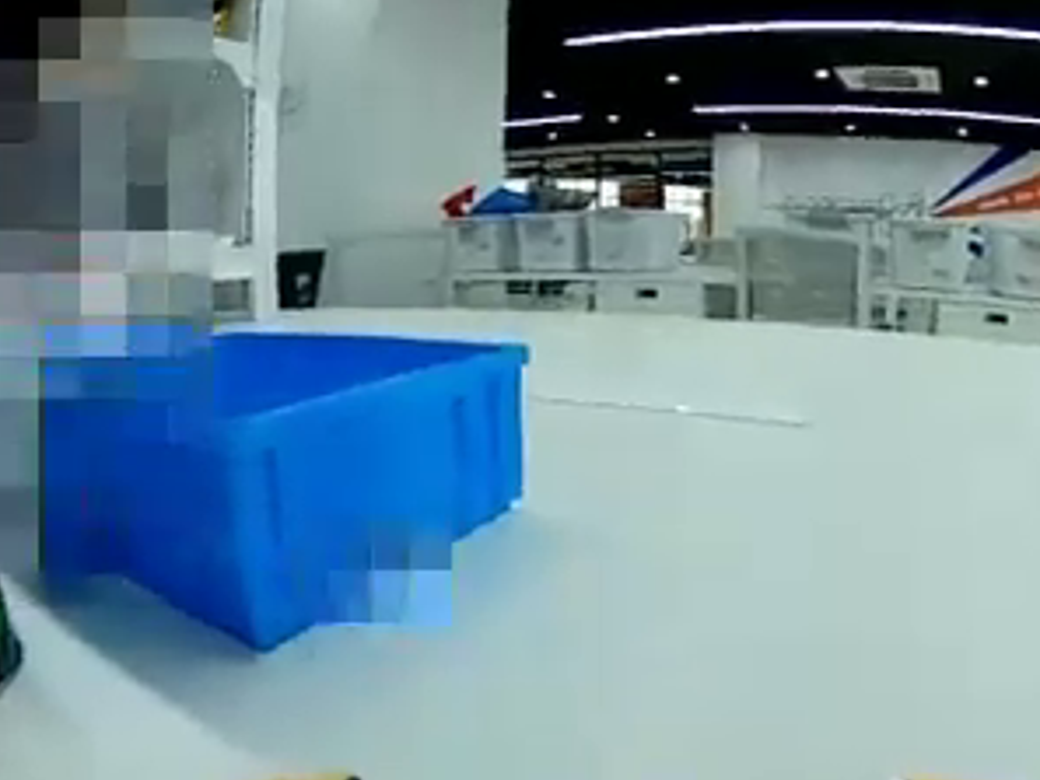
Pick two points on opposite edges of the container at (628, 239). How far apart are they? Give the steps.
True size ≈ 34.0 cm
Opposite edges: (590, 241), (681, 241)
Apparent size = 681 - 590 = 91 px
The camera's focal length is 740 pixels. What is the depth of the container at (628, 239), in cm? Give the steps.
Depth = focal length * true size / apparent size = 740 * 34.0 / 91 = 276.5 cm
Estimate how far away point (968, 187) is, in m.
5.287
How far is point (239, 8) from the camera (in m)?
1.091
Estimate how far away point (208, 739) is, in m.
0.161
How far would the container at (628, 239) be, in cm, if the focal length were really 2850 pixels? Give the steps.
Depth = focal length * true size / apparent size = 2850 * 34.0 / 91 = 1064.8 cm
